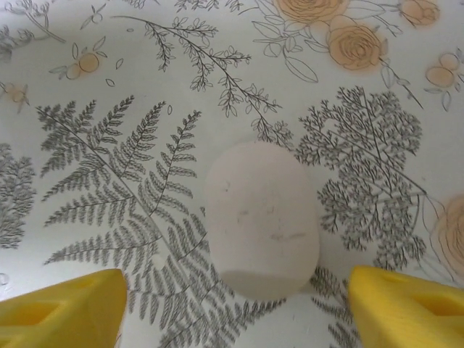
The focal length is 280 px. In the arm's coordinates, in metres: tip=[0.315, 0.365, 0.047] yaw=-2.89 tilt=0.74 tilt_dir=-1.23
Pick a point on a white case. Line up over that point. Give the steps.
White case: at (261, 217)
Going straight down, the gripper lands at: (242, 276)
Error right in the picture ≈ 0.009 m
Error up in the picture ≈ 0.024 m
Picture right, in the arm's axes = (cos(yaw), sin(yaw)) = (cos(-2.89), sin(-2.89)) = (-0.969, -0.249)
Picture up, in the arm's axes = (-sin(yaw), cos(yaw)) = (0.249, -0.969)
Move = error right * picture right + error up * picture up = 0.009 * (-0.969, -0.249) + 0.024 * (0.249, -0.969) = (-0.003, -0.025) m
New position = tip + move = (0.315, 0.365) + (-0.003, -0.025) = (0.312, 0.340) m
Length of the move = sqrt((-0.003)^2 + (-0.025)^2) = 0.025 m
Lined up already (within 0.02 m)? 0.025 >= 0.02, so no
